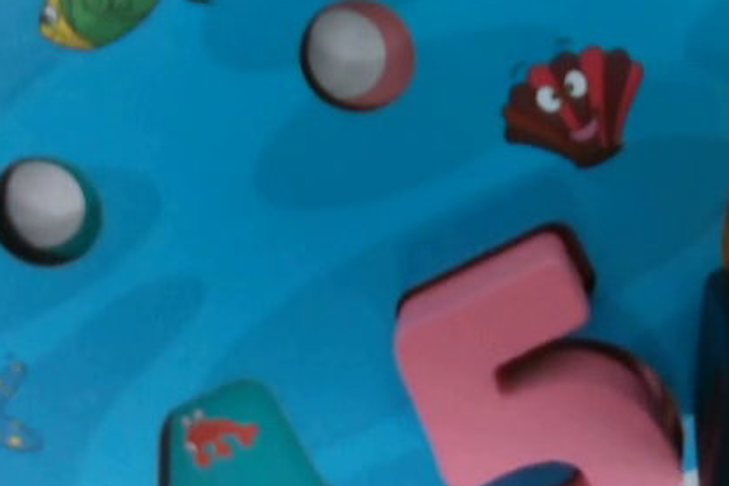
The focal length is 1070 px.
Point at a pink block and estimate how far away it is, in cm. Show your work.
Location: (500, 414)
Endpoints: (428, 437), (620, 360)
Span in pixels = √((620 - 428)² + (437 - 360)²) = 207 px
True span ≈ 2.3 cm
Distance = focal length · true span / span in pixels = 1070 · 2.3 / 207 = 11.9 cm
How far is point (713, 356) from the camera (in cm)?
10.0
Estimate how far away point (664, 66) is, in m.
0.121
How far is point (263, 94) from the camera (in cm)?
12.1
